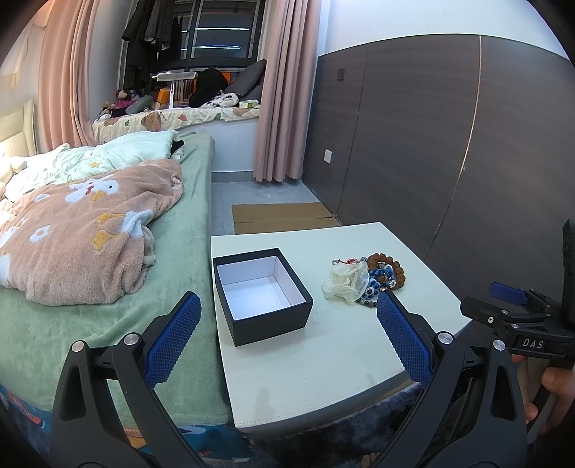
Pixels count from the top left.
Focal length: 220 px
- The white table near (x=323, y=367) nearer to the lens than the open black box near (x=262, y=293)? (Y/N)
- Y
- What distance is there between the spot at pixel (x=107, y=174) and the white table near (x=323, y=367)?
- approx. 88.9 cm
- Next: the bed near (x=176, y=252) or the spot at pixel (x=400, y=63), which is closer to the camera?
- the bed near (x=176, y=252)
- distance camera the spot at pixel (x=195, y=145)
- approx. 114.1 cm
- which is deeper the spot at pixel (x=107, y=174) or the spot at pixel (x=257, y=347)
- the spot at pixel (x=107, y=174)
